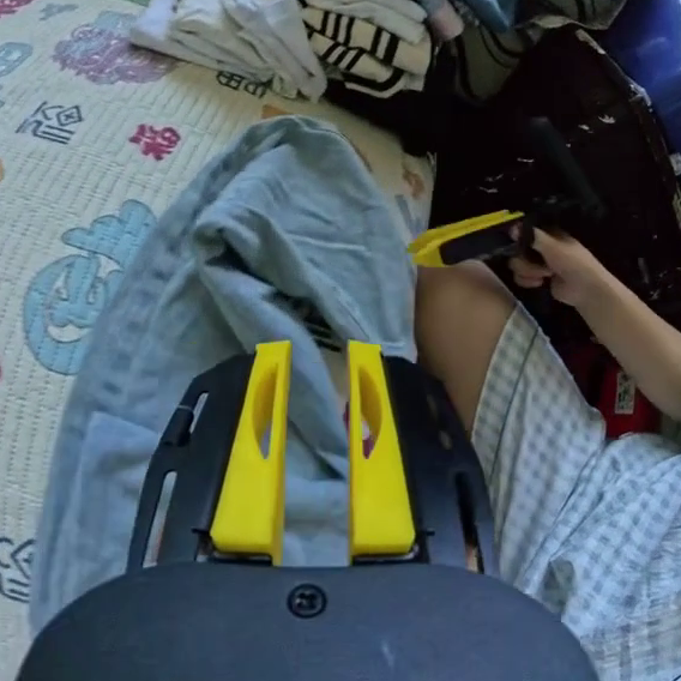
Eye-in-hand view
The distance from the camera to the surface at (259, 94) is 410 mm.
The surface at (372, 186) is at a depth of 386 mm.
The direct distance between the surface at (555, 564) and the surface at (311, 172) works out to 568 mm.
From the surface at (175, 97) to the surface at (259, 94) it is 131 mm.
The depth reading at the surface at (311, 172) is 377 mm.
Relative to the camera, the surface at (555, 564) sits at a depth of 315 mm.
